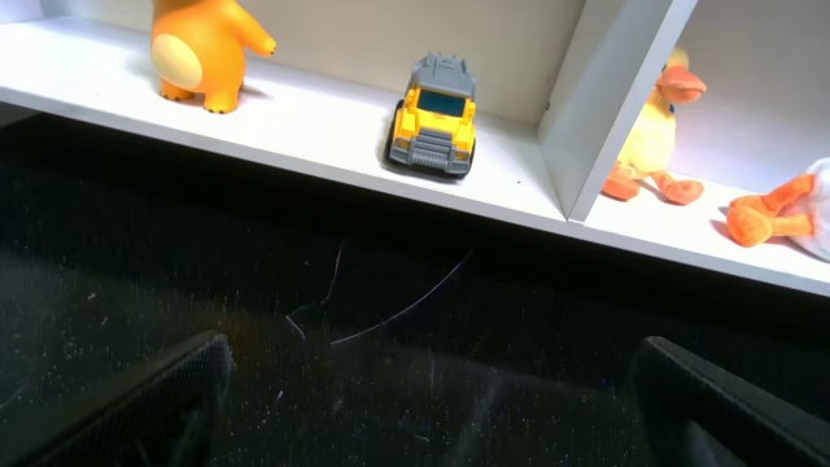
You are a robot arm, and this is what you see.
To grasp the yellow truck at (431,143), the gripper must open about 0.055 m.
